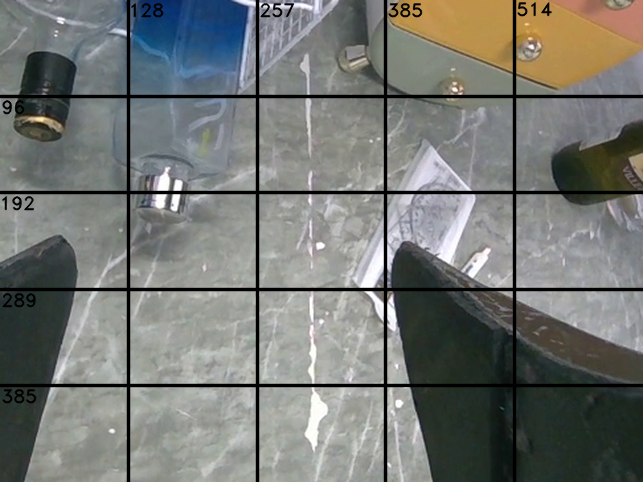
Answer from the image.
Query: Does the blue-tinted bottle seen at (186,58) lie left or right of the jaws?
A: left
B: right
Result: A
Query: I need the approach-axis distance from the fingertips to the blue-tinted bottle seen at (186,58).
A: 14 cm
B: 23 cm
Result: B
